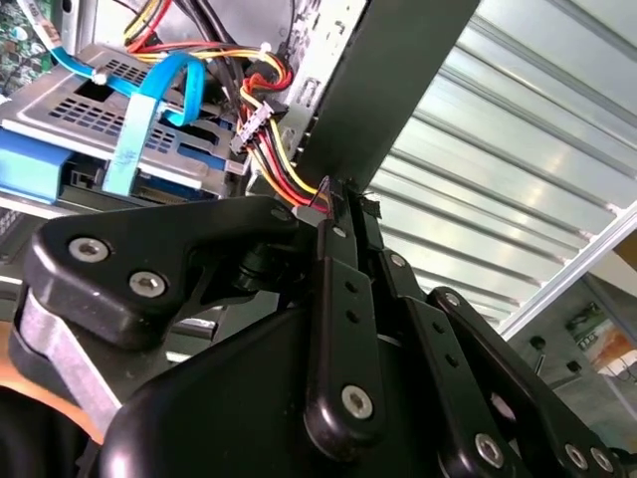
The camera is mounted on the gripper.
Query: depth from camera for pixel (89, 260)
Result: 0.068 m, roughly.
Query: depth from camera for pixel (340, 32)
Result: 0.145 m, roughly.
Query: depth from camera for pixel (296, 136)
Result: 0.169 m, roughly.
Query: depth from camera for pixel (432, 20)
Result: 0.141 m, roughly.
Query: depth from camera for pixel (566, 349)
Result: 2.236 m, roughly.
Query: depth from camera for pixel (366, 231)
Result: 0.138 m, roughly.
